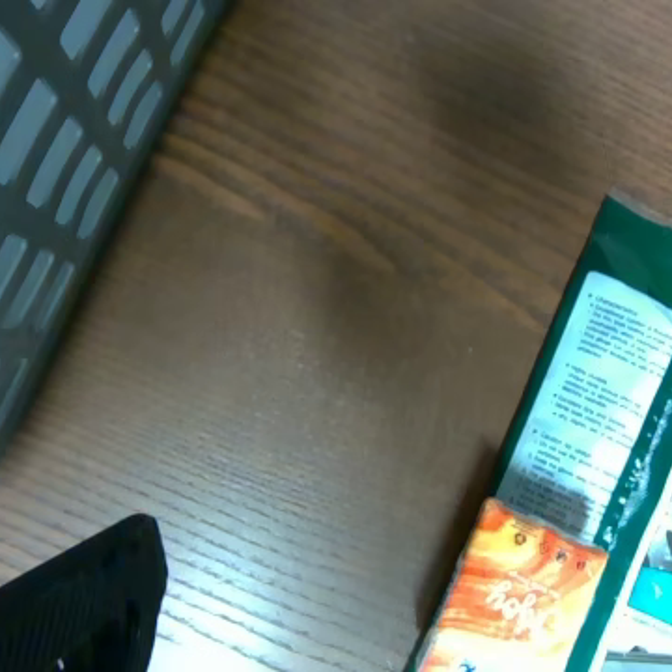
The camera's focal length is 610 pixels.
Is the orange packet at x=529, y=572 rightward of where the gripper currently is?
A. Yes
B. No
A
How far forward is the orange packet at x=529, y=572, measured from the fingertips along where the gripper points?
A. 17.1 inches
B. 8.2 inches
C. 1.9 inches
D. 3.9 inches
D
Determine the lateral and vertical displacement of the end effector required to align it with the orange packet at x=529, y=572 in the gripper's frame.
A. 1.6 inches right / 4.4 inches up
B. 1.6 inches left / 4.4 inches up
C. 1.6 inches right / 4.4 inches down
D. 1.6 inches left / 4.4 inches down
C
